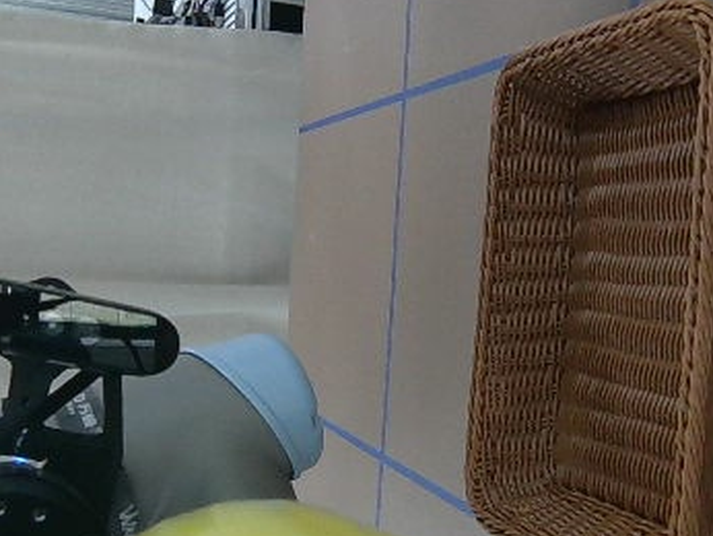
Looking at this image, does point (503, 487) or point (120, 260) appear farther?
point (120, 260)

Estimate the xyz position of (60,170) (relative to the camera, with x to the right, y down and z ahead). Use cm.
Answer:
(-59.6, -19.7, 190.7)

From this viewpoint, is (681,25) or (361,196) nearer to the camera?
(681,25)

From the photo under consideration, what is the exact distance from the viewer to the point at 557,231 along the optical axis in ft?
2.334

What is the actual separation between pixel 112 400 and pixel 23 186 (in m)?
1.673

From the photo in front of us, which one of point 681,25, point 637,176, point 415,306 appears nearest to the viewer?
point 681,25

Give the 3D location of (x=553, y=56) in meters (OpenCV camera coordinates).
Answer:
(0.131, -0.141, 0.644)

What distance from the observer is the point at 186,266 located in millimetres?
1979

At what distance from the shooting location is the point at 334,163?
4.164 feet

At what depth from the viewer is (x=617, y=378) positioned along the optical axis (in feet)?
2.144

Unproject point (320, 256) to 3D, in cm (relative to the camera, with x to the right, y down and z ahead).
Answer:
(-5.0, -1.5, 130.9)

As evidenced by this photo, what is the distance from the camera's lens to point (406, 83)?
104.7 centimetres

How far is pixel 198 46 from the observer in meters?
1.948

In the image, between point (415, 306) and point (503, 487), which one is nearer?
point (503, 487)

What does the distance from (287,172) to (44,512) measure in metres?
1.734

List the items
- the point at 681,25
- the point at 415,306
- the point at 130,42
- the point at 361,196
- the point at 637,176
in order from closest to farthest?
the point at 681,25 → the point at 637,176 → the point at 415,306 → the point at 361,196 → the point at 130,42

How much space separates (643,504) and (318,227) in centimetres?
77.4

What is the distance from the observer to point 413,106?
1031 mm

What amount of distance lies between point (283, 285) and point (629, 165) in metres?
1.427

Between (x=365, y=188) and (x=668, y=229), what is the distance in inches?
22.89

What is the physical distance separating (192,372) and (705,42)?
1.020 ft

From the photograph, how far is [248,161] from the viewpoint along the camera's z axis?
199.4 cm

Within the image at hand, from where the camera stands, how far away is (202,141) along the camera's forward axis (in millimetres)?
1966
